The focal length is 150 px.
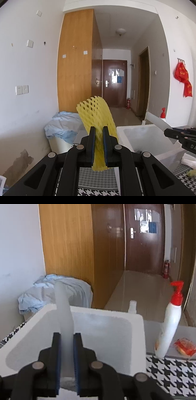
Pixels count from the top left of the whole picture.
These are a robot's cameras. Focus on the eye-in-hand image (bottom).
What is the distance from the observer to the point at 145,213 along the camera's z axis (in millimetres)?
2993

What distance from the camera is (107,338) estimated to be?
0.831 ft

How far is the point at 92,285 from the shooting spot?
1.493 meters

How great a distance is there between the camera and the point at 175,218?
245.1 cm

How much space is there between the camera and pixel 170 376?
29.4cm

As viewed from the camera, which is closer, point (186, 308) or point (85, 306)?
point (85, 306)

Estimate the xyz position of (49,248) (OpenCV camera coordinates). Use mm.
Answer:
(-506, -580, 1434)

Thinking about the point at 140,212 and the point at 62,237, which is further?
the point at 140,212

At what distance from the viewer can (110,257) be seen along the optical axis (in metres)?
2.013

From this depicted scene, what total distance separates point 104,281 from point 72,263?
555mm

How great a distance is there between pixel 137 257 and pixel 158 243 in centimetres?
68.6

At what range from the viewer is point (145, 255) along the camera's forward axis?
348.4cm

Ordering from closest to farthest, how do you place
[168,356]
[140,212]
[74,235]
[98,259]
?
[168,356], [74,235], [98,259], [140,212]

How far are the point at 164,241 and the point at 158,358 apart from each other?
11.821 ft

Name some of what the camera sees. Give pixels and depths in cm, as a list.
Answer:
- white rectangular foam box (135, 327): 21.1 cm
- red packet (187, 347): 34.9 cm

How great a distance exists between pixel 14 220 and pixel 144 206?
3162 mm

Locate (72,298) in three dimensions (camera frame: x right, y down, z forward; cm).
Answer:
(-21.5, -2.5, 124.2)

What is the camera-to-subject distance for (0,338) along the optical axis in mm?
1066
